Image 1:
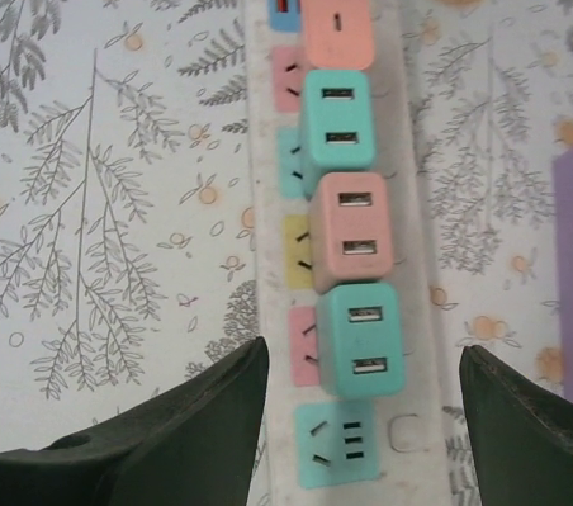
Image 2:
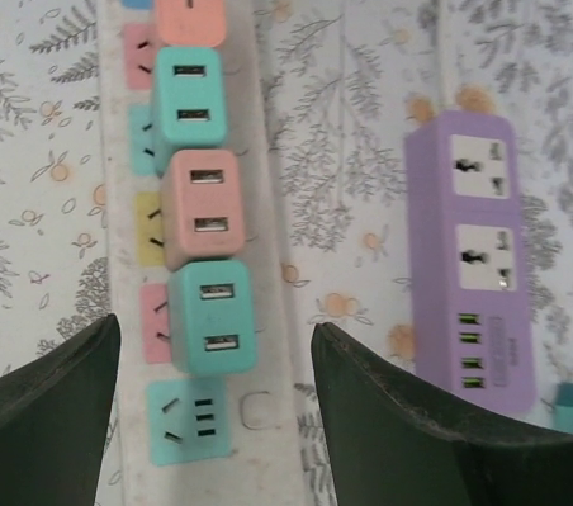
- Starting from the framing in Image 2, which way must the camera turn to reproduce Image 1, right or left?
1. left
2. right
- 1
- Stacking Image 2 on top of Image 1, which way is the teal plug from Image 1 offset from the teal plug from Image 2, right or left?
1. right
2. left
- 1
